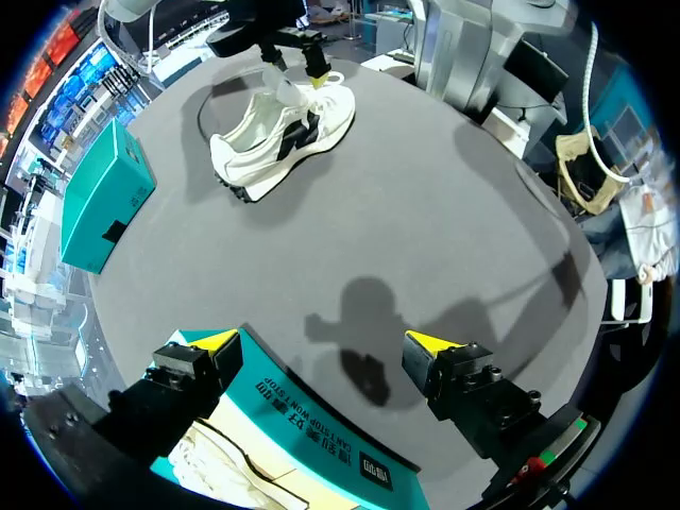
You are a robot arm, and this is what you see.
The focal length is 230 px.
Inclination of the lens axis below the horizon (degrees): 75°
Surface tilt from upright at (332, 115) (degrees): 44°
